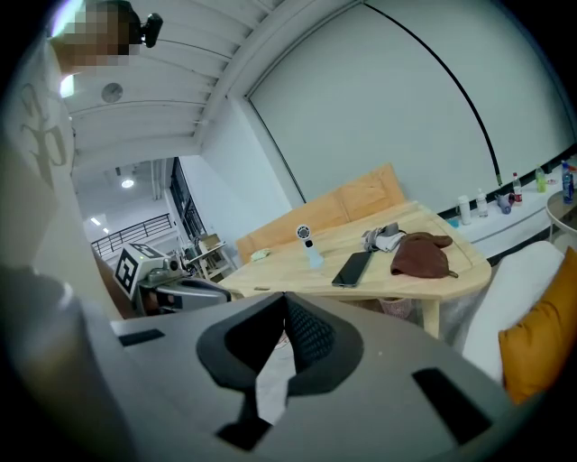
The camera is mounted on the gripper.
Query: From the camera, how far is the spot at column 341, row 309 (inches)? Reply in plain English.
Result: Seen from the camera, the spot at column 341, row 309 lies at a depth of 2.7 inches.
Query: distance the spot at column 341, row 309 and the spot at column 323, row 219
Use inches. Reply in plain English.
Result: distance from the spot at column 341, row 309 to the spot at column 323, row 219 is roughly 41.5 inches
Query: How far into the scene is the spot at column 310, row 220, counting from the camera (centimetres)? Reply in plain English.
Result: The estimated depth of the spot at column 310, row 220 from the camera is 115.6 centimetres.
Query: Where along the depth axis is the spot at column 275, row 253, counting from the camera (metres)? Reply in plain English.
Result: The camera is separated from the spot at column 275, row 253 by 1.170 metres.
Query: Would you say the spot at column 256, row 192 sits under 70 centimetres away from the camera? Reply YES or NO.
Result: NO.
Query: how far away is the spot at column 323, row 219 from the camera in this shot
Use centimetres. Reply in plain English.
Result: The z-distance from the camera to the spot at column 323, row 219 is 108.3 centimetres.
